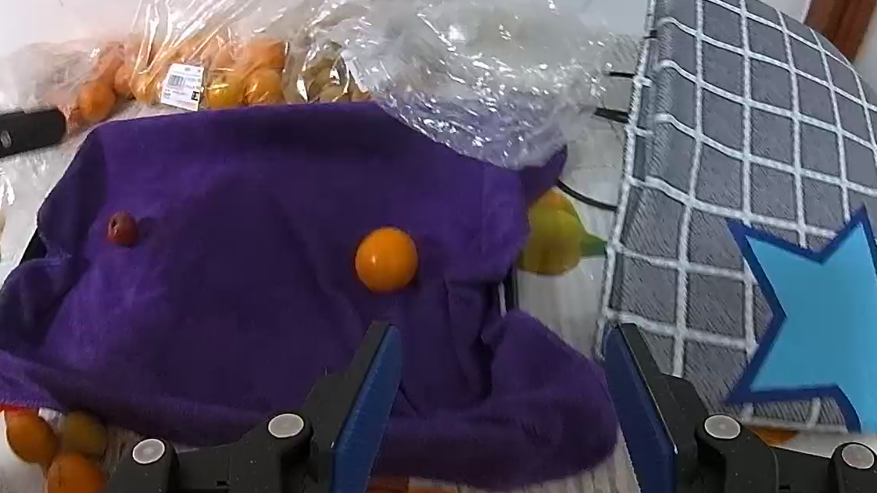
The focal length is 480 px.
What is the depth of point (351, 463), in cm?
7.2
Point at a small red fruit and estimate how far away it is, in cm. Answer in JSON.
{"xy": [123, 228], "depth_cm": 24.0}
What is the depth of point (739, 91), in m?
0.296
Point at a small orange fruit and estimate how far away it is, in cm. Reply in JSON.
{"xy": [386, 259], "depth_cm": 23.1}
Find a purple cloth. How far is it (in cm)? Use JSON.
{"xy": [259, 273], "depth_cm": 24.8}
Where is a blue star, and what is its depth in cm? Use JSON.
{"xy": [835, 319], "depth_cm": 21.8}
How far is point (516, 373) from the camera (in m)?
0.188
